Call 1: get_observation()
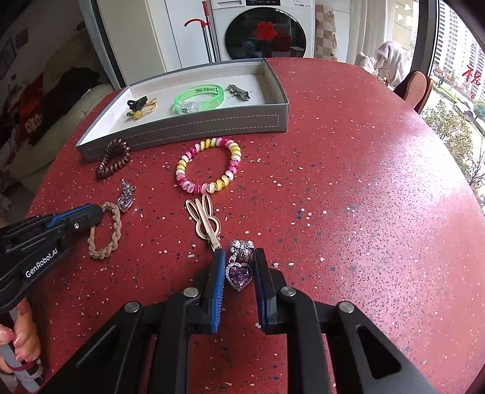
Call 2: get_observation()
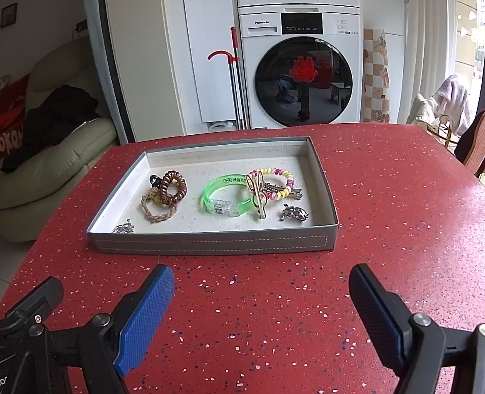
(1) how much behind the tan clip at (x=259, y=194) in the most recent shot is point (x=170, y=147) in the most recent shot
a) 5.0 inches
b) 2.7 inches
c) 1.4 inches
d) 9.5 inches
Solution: a) 5.0 inches
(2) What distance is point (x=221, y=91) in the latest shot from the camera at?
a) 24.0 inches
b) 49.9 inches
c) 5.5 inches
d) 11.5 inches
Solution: b) 49.9 inches
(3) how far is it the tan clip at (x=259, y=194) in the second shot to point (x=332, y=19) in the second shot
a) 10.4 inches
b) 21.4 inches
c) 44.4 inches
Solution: c) 44.4 inches
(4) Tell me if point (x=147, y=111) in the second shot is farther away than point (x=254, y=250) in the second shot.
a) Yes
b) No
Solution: a) Yes
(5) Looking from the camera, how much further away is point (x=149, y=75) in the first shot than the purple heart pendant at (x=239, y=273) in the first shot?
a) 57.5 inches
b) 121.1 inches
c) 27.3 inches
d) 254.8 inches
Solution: c) 27.3 inches
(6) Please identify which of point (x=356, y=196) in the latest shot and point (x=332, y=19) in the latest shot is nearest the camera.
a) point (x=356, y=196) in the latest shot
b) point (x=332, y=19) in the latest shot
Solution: a) point (x=356, y=196) in the latest shot
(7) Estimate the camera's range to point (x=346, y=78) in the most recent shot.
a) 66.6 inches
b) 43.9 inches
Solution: b) 43.9 inches
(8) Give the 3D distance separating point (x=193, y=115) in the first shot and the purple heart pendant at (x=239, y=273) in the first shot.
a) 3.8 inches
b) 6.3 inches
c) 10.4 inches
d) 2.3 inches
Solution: b) 6.3 inches
